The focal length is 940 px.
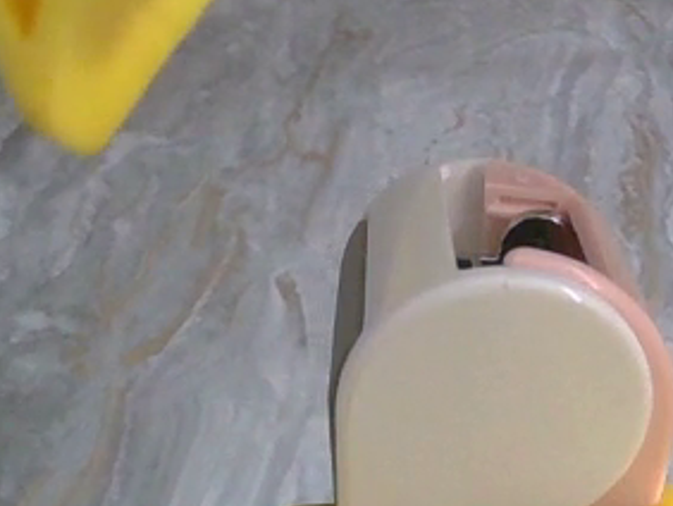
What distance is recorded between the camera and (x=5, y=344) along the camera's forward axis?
27.0 cm

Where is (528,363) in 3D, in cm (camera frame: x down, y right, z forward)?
(0.9, 1.5, 7.2)

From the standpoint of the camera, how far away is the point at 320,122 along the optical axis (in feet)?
1.02

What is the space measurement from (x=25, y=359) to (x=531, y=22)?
20.7 centimetres

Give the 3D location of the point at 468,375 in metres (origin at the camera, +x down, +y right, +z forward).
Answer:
(0.010, 0.010, 0.073)

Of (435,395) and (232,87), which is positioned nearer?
(435,395)

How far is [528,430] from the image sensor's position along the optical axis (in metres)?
0.07

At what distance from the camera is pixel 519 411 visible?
0.07 m

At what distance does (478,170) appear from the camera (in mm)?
91

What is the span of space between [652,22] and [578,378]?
311 mm

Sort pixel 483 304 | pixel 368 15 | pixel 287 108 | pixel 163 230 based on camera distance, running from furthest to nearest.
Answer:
pixel 368 15, pixel 287 108, pixel 163 230, pixel 483 304

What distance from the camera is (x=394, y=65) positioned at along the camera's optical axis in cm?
32.5

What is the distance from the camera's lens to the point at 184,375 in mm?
272

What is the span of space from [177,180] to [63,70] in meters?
0.19

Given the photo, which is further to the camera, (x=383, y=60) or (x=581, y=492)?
(x=383, y=60)

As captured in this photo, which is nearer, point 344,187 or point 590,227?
point 590,227

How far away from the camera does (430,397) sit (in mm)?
74

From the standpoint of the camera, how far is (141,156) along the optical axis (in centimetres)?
29.9

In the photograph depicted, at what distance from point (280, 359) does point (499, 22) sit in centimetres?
15.2

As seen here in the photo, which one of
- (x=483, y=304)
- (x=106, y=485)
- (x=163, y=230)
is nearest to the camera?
(x=483, y=304)

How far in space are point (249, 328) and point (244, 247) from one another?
0.03 meters

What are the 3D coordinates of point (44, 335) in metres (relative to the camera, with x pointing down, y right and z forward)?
(0.022, -0.079, 0.272)

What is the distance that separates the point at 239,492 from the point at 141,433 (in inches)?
1.22
